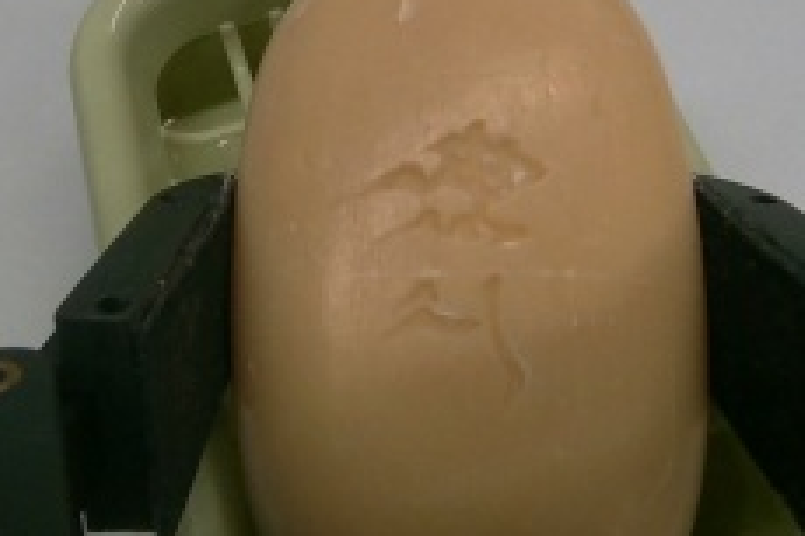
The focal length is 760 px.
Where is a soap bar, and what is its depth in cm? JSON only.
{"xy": [474, 334], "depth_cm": 7.5}
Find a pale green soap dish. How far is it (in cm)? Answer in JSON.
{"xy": [180, 19], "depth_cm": 12.7}
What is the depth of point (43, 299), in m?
0.135
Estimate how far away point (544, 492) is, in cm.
7.3
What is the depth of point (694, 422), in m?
0.081
